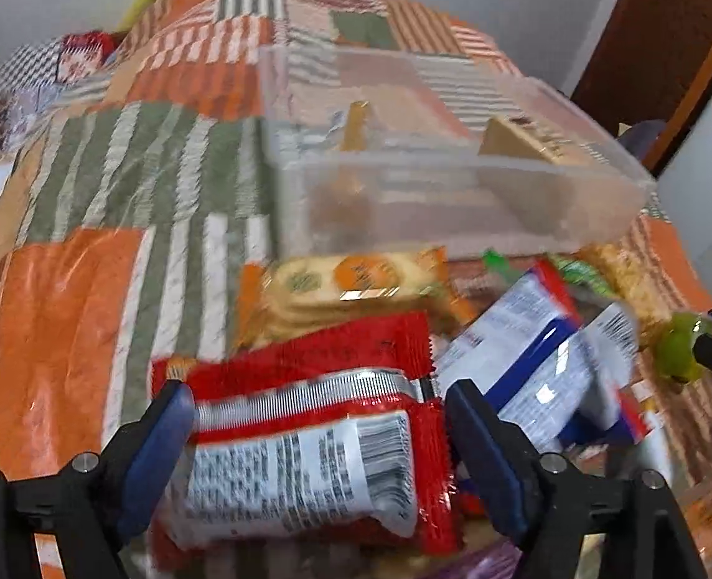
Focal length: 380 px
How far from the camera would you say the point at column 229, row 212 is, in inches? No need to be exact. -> 8
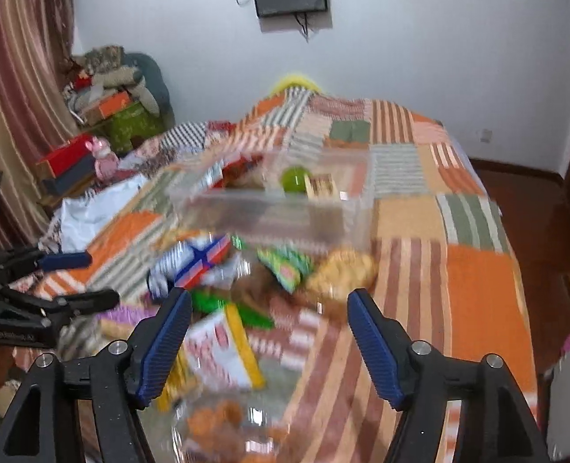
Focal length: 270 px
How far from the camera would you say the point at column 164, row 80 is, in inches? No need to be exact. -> 61
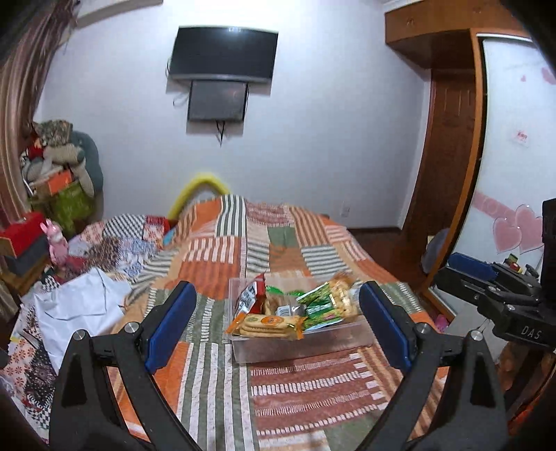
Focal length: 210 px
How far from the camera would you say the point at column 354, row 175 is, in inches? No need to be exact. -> 73
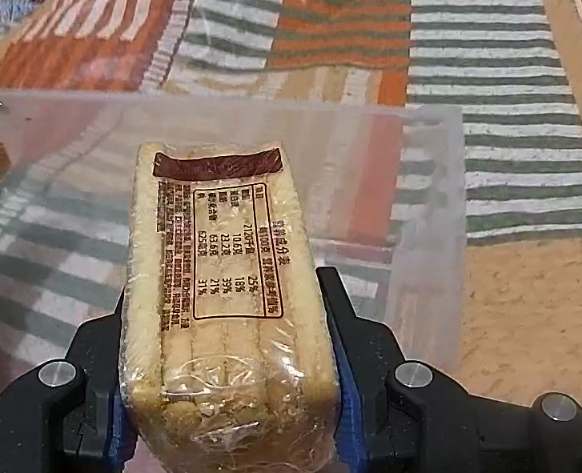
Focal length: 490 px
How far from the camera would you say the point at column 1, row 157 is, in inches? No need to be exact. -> 7
